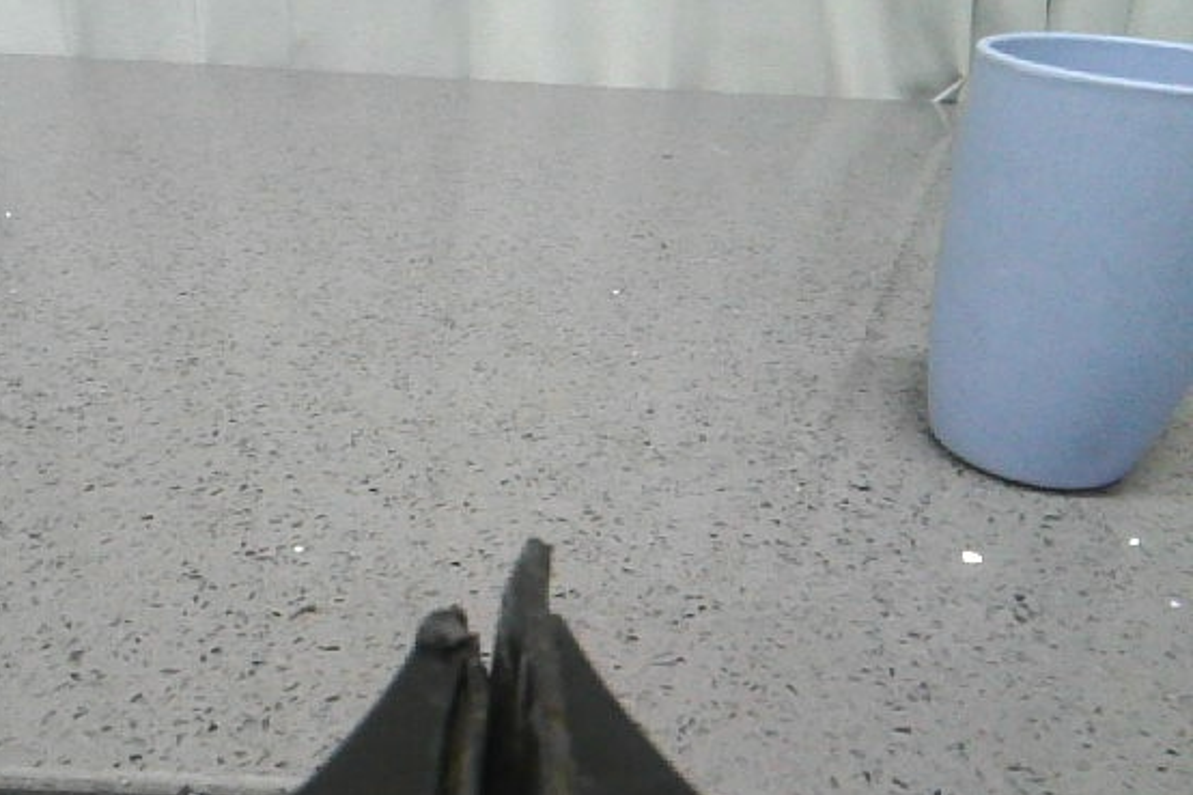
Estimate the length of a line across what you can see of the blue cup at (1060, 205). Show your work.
Physical size ≈ 12.1 cm
Edge pixels: (1060, 33), (1060, 487)
Apparent size = 487 - 33 = 454 px
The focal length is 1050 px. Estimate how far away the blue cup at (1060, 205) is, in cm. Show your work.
Distance = focal length · physical size / apparent size = 1050 · 12.1 / 454 = 28.0 cm
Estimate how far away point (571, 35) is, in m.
0.73
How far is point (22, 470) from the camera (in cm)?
27.0
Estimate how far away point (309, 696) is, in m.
0.20
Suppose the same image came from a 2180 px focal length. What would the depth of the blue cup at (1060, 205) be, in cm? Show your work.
Distance = focal length · physical size / apparent size = 2180 · 12.1 / 454 = 58.1 cm
